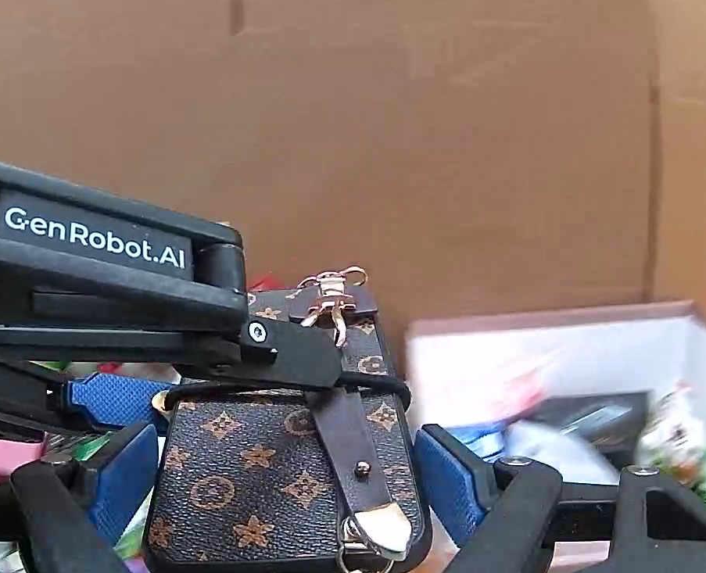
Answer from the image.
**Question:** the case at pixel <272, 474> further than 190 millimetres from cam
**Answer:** no

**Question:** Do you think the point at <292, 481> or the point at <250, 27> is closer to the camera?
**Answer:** the point at <292, 481>

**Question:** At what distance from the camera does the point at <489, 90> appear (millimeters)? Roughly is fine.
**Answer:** 428 millimetres

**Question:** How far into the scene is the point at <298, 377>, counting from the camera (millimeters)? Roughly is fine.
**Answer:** 150 millimetres

